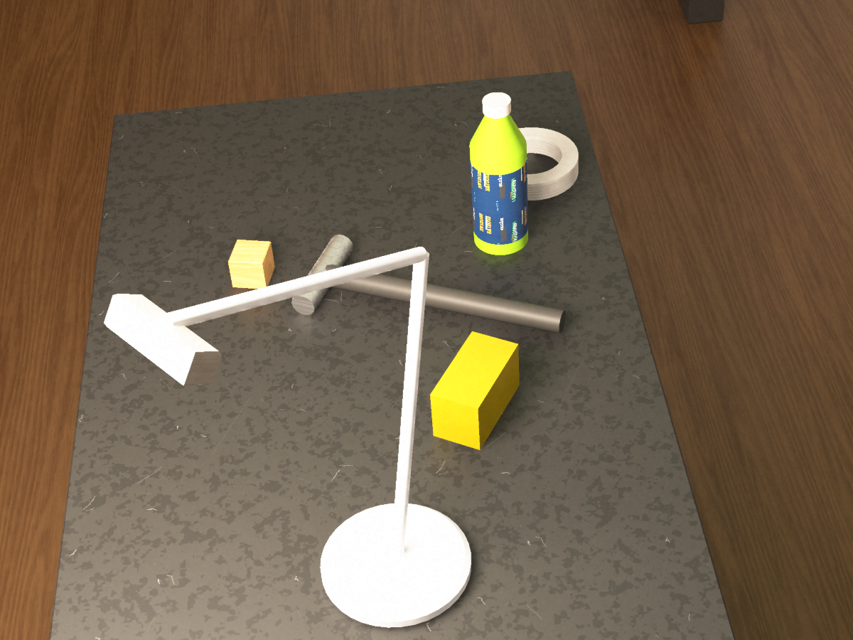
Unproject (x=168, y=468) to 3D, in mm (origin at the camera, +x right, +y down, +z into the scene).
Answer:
(-253, 146, 1491)

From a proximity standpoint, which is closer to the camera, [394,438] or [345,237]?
[394,438]

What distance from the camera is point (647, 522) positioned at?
1.405 m

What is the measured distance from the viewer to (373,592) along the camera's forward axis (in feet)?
4.395

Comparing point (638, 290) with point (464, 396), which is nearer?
point (464, 396)

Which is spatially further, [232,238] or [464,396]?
[232,238]

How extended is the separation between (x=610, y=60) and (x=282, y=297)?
2.136 meters

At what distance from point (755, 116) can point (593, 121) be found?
0.312 m

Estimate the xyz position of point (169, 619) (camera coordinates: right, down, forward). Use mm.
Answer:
(-229, 266, 1354)

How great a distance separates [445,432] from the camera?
1491mm

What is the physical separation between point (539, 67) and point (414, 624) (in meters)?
1.949

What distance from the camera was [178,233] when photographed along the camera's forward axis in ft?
5.809

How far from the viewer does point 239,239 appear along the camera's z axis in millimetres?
1756

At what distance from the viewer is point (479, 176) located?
1644 millimetres

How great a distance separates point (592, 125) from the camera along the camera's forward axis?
2934 millimetres

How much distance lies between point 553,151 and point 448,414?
0.482 meters

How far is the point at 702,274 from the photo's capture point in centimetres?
258.8
